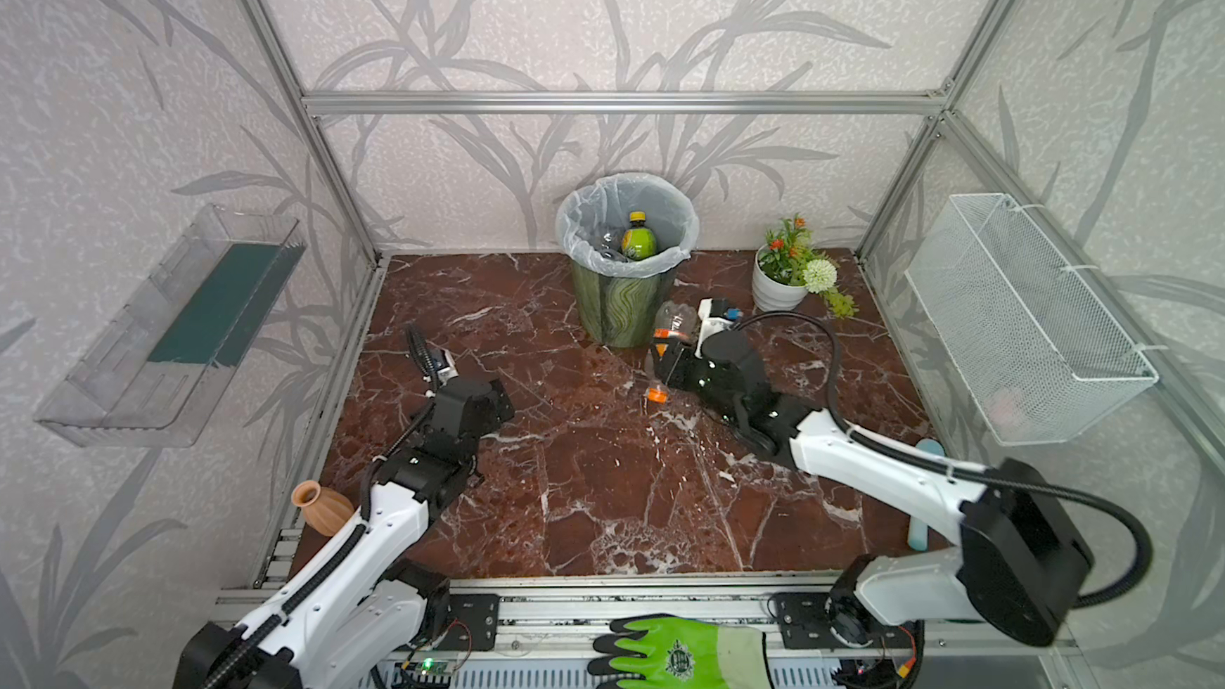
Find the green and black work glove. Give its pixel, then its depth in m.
(667, 658), 0.708 m
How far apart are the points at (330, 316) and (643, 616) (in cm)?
84.1
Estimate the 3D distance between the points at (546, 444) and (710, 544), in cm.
32.0
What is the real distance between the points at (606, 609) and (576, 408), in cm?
33.3
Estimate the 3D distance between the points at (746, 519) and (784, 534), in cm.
6.3
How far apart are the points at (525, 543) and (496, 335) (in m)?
0.419
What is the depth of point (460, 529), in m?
0.839
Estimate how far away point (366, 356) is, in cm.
106.5
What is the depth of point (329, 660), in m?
0.500
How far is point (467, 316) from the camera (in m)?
1.120
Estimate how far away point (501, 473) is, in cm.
89.6
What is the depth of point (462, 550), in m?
0.819
